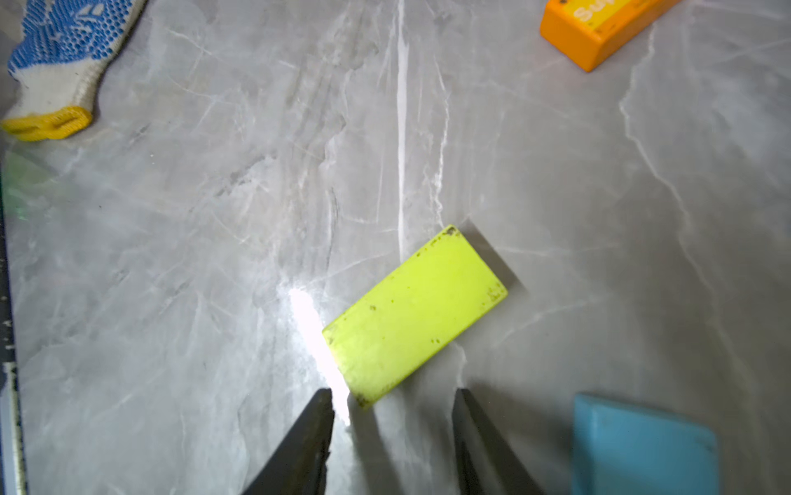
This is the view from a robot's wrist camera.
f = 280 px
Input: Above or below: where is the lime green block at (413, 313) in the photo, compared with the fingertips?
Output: In the photo, the lime green block at (413, 313) is above the fingertips.
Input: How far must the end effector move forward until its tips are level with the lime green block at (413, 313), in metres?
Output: Along the tool axis, the lime green block at (413, 313) sits beyond the tool tip by 0.013 metres.
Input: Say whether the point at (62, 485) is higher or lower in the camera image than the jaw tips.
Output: In the camera image, the point at (62, 485) appears lower than the jaw tips.
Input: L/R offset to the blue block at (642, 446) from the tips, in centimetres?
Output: Lining my fingers up with the blue block at (642, 446) takes a sideways move of 6.8 centimetres to the right.
